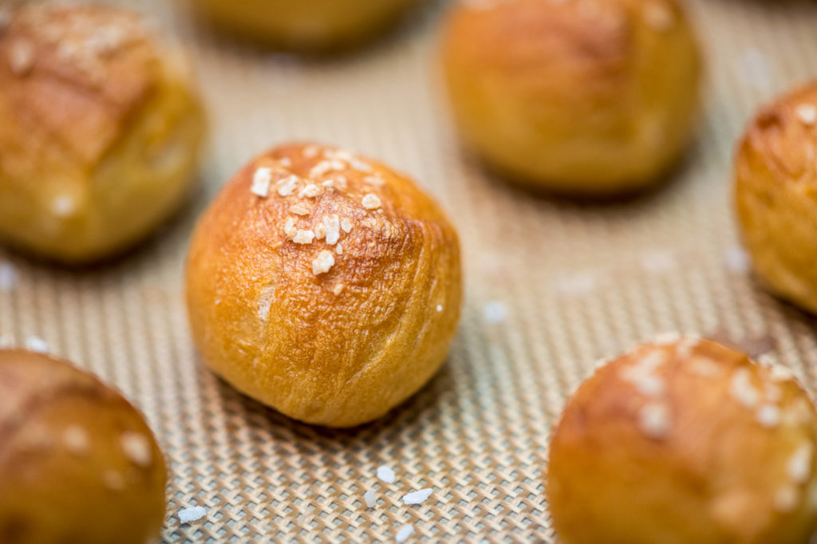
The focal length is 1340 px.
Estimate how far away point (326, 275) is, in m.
0.189
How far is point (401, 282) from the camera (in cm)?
19.1
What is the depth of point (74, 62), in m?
0.215
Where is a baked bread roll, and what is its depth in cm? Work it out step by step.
Pixel: (325, 285)
Edges: (229, 183), (417, 388)
Apparent size = √((417 − 229)² + (388 − 183)²) = 278 px
Actual size ≈ 4.0 cm
Distance from the camera = focal length × actual size / apparent size = 1340 × 4.0 / 278 = 19.3 cm
